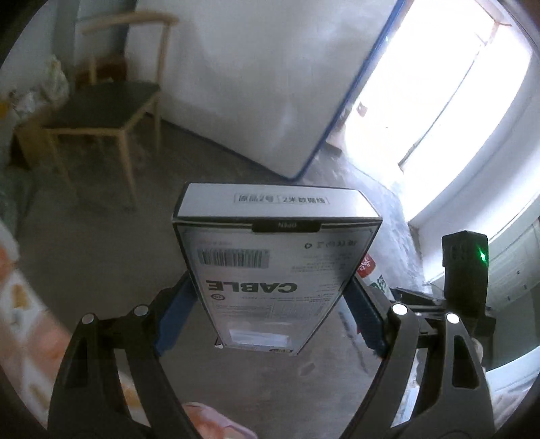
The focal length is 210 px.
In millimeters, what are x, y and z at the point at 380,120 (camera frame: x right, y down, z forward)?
(1717, -1502, 2718)

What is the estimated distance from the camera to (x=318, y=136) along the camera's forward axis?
2.992 feet

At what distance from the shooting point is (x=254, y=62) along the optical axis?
747 mm

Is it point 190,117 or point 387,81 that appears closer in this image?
point 190,117

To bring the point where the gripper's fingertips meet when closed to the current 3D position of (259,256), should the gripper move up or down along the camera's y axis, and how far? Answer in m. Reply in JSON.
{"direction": "up", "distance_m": 0.018}

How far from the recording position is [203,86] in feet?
2.880

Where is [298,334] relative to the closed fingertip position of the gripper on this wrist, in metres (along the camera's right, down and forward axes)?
(0.021, 0.056, 0.008)

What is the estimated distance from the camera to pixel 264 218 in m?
0.070

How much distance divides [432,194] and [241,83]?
1.474 meters

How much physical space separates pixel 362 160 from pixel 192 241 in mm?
1853

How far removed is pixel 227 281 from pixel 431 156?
2136 mm

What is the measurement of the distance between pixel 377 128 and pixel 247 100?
2579 mm

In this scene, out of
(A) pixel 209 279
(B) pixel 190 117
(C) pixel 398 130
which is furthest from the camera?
(C) pixel 398 130

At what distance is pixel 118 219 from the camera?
66.6 centimetres

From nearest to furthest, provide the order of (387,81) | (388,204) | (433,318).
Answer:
(433,318)
(388,204)
(387,81)

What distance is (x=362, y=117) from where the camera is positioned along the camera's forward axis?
268.3cm

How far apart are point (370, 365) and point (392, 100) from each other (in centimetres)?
294.7

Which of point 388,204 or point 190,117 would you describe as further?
point 388,204

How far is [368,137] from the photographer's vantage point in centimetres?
215.9

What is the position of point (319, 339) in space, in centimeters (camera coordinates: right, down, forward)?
(17.7, 46.5, 66.3)

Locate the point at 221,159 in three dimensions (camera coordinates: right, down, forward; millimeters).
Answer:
(-269, -294, 1055)

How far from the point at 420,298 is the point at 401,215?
1464 millimetres

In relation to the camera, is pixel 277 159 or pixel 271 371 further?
pixel 277 159

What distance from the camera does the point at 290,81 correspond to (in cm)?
77.3

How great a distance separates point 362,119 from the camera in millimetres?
2593

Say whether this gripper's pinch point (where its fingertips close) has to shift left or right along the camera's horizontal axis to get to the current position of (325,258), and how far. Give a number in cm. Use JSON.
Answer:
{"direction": "right", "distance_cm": 2.3}

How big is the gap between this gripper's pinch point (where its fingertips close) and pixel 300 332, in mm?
56
